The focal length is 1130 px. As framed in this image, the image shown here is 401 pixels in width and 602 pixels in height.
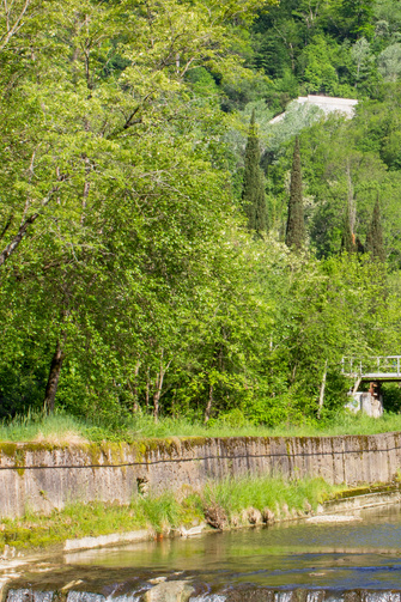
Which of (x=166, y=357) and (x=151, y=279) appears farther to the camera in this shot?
(x=166, y=357)

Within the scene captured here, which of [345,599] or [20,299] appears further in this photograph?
[20,299]

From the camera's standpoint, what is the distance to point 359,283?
4788 cm

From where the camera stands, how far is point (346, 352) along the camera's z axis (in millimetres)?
45519

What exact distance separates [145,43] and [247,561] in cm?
1477

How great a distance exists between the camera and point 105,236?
87.0 ft

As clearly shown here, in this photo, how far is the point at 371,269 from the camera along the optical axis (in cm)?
5269

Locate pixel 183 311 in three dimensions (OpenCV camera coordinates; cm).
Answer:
(-40, 26, 2742)

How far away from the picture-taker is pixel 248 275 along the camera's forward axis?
3454 cm

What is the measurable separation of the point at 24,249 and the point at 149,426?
5.99m

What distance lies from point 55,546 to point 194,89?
1294 centimetres

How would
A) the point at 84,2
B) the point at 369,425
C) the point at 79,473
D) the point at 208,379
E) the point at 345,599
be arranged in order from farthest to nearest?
1. the point at 369,425
2. the point at 208,379
3. the point at 84,2
4. the point at 79,473
5. the point at 345,599

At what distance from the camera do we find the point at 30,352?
27.6 metres

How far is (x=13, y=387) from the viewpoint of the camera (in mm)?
30005

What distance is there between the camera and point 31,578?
19.5m

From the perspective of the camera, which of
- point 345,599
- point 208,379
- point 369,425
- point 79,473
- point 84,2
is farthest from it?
point 369,425

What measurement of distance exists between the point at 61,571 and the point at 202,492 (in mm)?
8448

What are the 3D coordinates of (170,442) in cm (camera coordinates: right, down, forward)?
(-70, 336, 2727)

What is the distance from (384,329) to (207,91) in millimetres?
22775

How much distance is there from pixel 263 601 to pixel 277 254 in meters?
29.1

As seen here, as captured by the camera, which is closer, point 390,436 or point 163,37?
point 163,37

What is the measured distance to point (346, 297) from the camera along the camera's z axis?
4436 cm

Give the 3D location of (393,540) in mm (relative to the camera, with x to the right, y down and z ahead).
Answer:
(4501, 5584, 26470)
